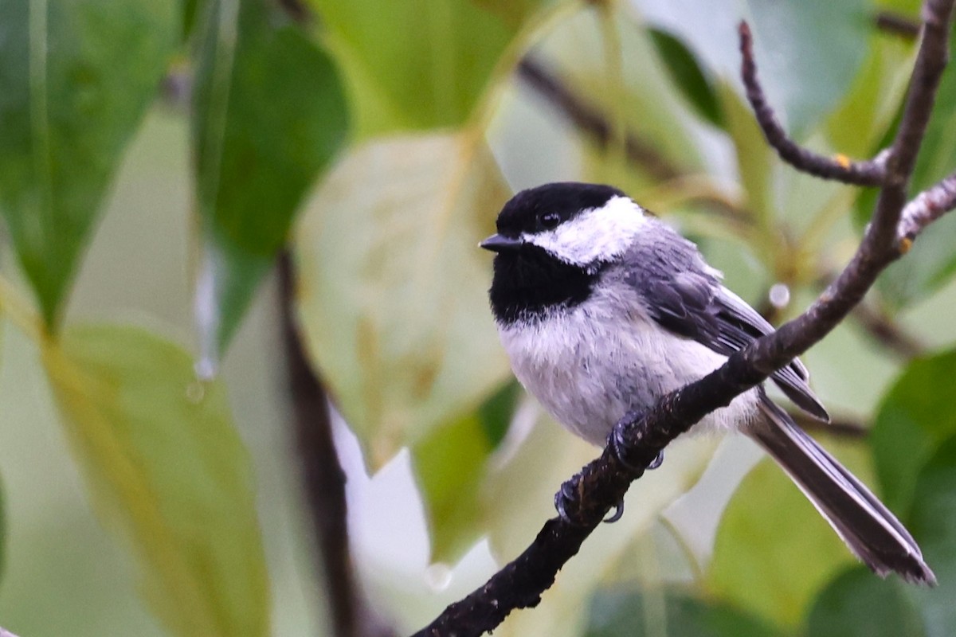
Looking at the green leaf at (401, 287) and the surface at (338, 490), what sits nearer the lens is the green leaf at (401, 287).
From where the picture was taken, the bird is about 35.0 cm away.
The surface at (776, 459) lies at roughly 38.4 cm from the camera.
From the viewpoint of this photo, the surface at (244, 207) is 35.7 cm away.
